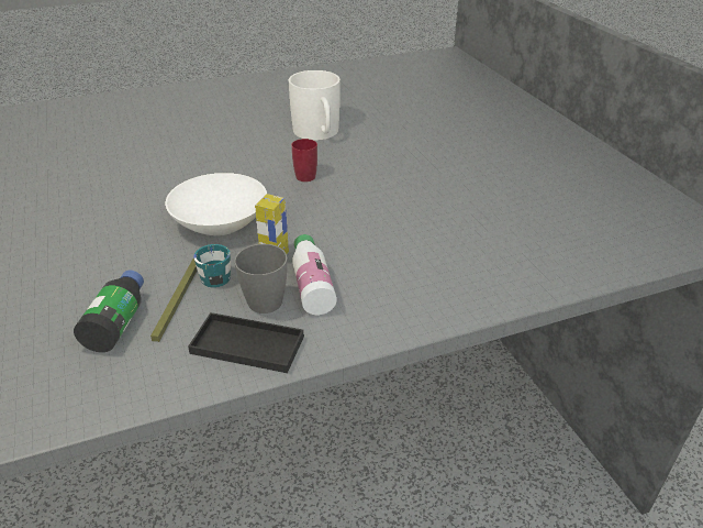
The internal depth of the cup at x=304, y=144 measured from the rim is 2.4 inches.
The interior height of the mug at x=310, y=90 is 4.0 inches.
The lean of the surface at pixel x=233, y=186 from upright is 38°.
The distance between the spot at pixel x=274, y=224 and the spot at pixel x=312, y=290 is 5.1 inches.
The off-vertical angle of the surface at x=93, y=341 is 0°.
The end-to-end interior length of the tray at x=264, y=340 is 4.9 inches.
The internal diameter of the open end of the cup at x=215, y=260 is 1.7 inches.
